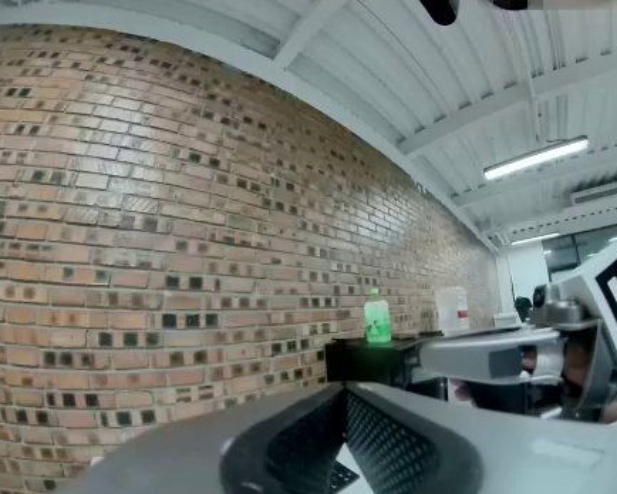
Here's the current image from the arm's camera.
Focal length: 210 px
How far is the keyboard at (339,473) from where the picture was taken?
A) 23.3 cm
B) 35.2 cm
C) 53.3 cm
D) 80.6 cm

B)

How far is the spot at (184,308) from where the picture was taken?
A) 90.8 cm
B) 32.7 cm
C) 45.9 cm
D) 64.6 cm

D)

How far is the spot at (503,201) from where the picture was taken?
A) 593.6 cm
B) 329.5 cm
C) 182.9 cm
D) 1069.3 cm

B)

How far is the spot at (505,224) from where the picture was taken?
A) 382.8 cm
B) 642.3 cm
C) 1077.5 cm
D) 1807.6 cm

A)

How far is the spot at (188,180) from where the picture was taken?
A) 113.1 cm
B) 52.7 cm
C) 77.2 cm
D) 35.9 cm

C)

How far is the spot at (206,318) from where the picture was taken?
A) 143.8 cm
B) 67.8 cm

B)

